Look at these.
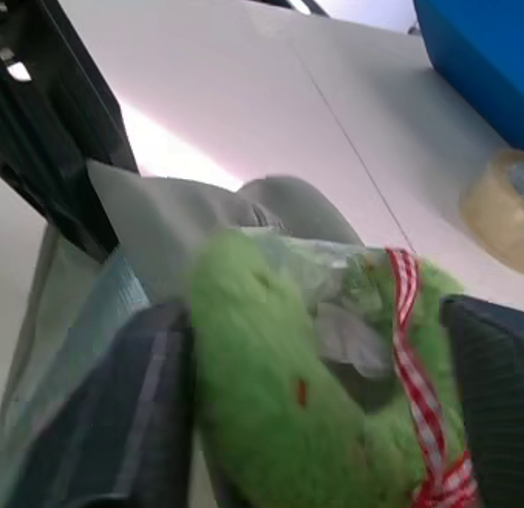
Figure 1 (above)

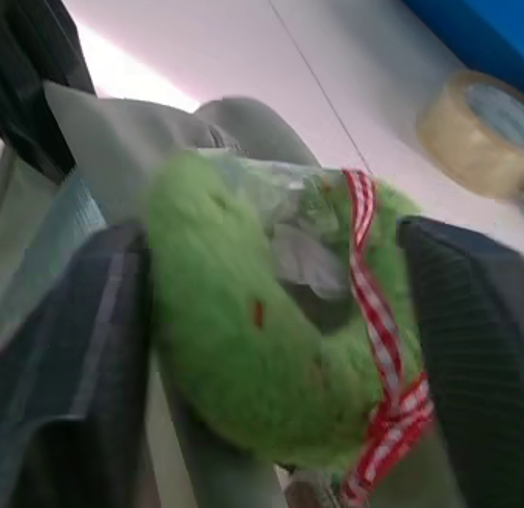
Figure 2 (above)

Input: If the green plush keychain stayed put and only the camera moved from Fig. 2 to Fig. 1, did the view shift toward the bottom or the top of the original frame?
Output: The top.
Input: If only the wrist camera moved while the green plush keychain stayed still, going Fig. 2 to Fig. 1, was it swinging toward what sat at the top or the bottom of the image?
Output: The top.
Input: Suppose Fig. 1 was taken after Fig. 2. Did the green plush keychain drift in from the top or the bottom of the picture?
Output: The top.
